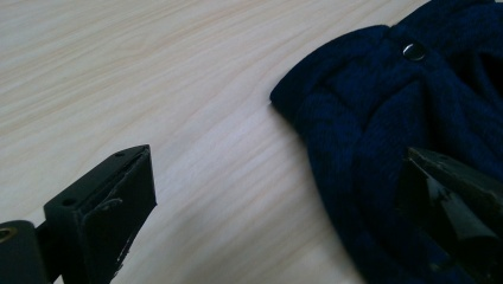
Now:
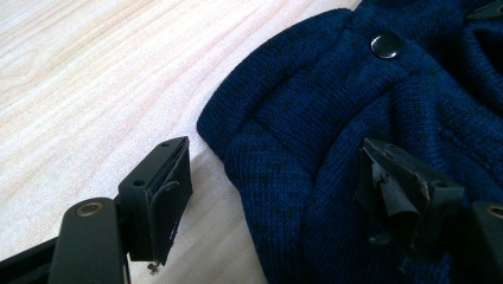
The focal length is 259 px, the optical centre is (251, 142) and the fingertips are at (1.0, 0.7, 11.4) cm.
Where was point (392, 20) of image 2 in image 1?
[420, 35]
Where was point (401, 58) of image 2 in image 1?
[424, 61]
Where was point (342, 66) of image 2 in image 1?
[383, 60]
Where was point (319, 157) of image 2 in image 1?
[367, 115]
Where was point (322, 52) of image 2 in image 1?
[369, 50]
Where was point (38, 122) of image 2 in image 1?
[145, 82]
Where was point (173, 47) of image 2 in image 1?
[249, 44]
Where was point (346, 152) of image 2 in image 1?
[387, 117]
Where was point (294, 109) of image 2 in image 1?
[352, 79]
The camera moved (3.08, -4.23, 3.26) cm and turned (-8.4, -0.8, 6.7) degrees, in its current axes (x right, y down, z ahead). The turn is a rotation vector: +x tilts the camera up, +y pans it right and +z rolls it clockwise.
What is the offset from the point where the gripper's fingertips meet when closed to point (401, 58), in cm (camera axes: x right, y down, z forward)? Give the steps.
Same point in image 1: (424, 61)
Lens distortion: small
Without the rotation = (424, 61) rotated by (8.4, 0.8, -6.7) degrees = (427, -6)
Shift in y = -6 - 58 = -64 px
Pixels from centre = -6 - 142 = -148 px
Depth = (focal length × move down - pixels from centre × move ahead) / shift = (259 × (-4.23) - (-148) × 3.26) / (-64) = (-1095.57 - (-482.48)) / (-64) = -613.09 / (-64) = 9.6 cm
Right of the camera = (x - centre x) × depth / focal length = (401 - 251) × 9.6 / 259 = 5.6 cm
Down from the camera = (y - centre y) × depth / focal length = (58 - 142) × 9.6 / 259 = -3.1 cm
Offset = (right, down, depth) - fingertips = (5.6, -3.1, 9.6) - (1.0, 0.7, 11.4) = (4.6, -3.8, -1.8) cm
Between the fingers? no
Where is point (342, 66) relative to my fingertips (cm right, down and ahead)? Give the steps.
Same point in image 1: (383, 60)
Lens distortion: small
Without the rotation = (383, 60) rotated by (8.4, 0.8, -6.7) degrees = (383, -2)
Shift in y = -2 - 66 = -68 px
Pixels from centre = -2 - 142 = -144 px
Depth = (focal length × move down - pixels from centre × move ahead) / shift = (259 × (-4.23) - (-144) × 3.26) / (-68) = (-1095.57 - (-469.44)) / (-68) = -626.13 / (-68) = 9.2 cm
Right of the camera = (x - centre x) × depth / focal length = (342 - 251) × 9.2 / 259 = 3.2 cm
Down from the camera = (y - centre y) × depth / focal length = (66 - 142) × 9.2 / 259 = -2.7 cm
Offset = (right, down, depth) - fingertips = (3.2, -2.7, 9.2) - (1.0, 0.7, 11.4) = (2.2, -3.4, -2.2) cm
Between the fingers? no
